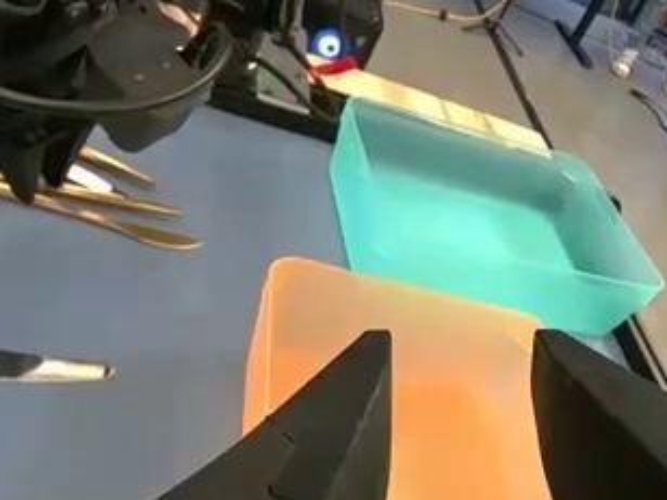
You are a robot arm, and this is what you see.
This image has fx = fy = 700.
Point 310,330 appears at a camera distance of 43 cm.
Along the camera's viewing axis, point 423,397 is 45 cm out.
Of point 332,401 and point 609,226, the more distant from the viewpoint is point 609,226.
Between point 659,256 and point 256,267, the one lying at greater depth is point 659,256.
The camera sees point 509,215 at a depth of 67 cm.
